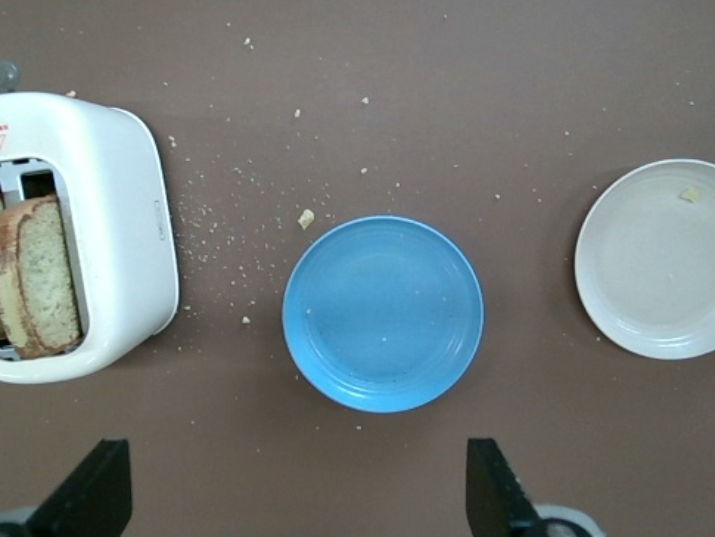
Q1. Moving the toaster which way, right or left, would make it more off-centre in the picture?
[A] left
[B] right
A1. A

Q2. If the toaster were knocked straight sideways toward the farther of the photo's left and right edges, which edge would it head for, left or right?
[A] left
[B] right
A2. B

